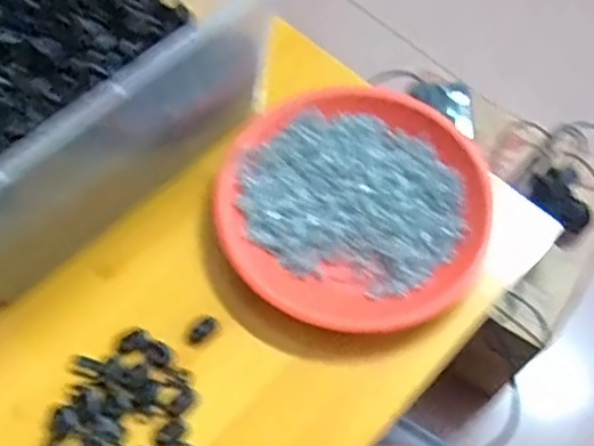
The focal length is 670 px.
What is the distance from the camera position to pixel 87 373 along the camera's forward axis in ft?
1.433

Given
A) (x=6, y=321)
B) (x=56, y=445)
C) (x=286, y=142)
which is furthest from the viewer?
(x=286, y=142)

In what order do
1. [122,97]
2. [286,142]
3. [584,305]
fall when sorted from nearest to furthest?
[122,97] < [286,142] < [584,305]

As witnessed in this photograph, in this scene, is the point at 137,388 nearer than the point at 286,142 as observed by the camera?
Yes

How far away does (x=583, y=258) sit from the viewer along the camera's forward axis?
2.600 feet

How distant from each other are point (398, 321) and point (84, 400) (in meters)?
0.210

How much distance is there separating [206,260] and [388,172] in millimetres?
147

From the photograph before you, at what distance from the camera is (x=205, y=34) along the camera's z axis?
15.98 inches

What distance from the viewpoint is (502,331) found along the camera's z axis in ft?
2.454

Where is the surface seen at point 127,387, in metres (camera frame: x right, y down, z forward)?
(-0.109, 0.106, 0.433)

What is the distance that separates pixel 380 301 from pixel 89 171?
0.211 m

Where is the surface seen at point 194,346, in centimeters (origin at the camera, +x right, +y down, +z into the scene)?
(-7.0, 8.4, 45.7)

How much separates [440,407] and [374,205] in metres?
0.627

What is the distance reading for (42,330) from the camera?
0.465 m

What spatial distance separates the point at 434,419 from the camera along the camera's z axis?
1017 millimetres

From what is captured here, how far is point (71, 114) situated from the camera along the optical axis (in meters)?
0.367

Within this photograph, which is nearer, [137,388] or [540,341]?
[137,388]

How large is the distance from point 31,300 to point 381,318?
23.9cm

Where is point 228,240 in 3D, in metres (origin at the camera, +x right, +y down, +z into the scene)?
(-0.047, 0.012, 0.467)

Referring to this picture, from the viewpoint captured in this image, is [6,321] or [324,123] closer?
[6,321]

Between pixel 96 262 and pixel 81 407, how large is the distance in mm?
100

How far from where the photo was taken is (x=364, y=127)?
0.516m

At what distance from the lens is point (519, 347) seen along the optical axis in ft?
2.433
